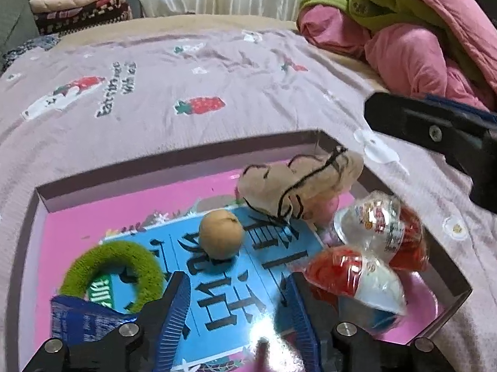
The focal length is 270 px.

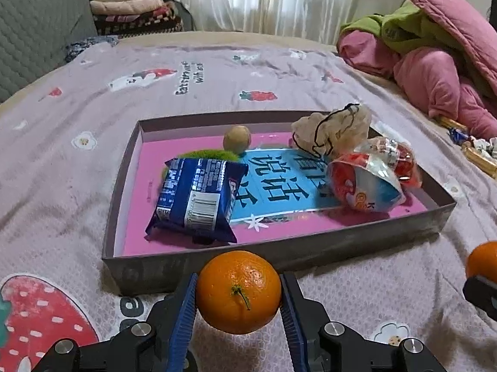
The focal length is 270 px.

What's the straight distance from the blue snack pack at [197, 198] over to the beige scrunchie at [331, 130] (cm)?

Approximately 16.3 cm.

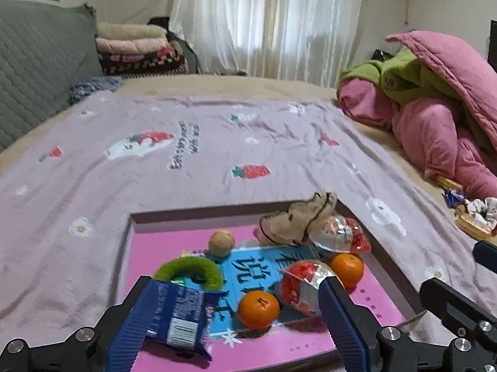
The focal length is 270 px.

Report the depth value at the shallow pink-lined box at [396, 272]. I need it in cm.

Close to 26.3 cm.

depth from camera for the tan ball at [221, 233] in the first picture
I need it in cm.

About 16.9 cm.

